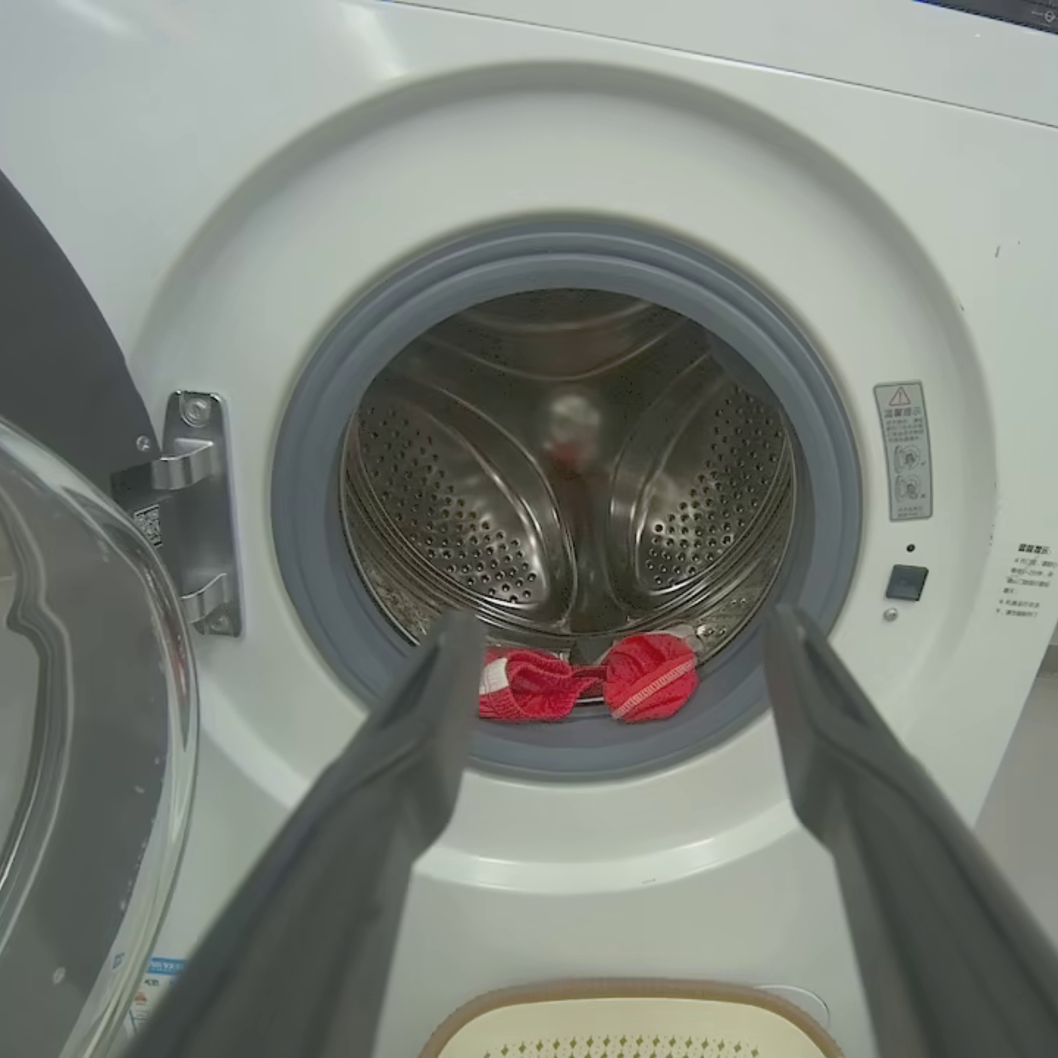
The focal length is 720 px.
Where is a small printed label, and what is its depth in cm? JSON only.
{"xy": [897, 394], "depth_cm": 37.8}
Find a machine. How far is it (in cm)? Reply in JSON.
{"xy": [610, 185], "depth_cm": 33.9}
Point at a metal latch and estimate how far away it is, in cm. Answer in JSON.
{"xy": [185, 512], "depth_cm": 36.4}
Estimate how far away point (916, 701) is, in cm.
44.1
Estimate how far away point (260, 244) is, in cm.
33.2
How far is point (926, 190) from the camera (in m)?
0.34
